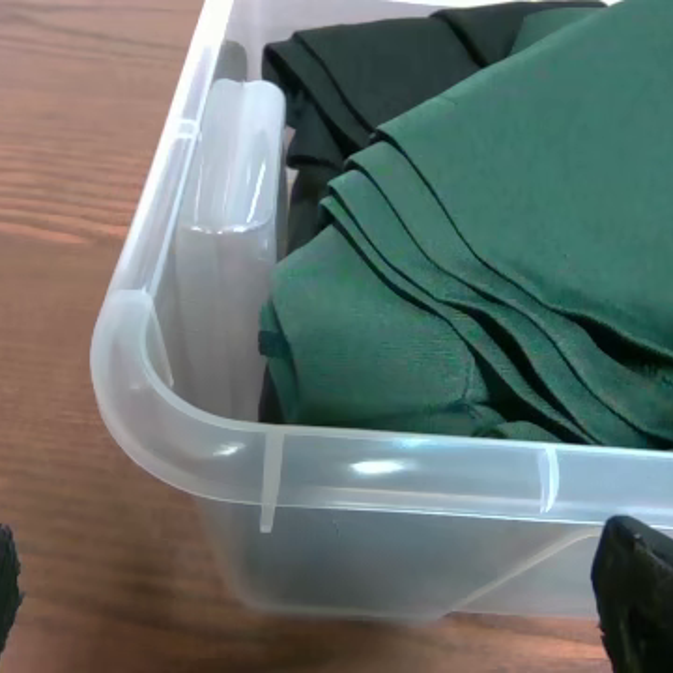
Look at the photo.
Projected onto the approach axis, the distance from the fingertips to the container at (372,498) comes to 0.006m.
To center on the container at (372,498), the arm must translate right.
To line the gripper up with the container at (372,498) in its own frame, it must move 0.006m up.
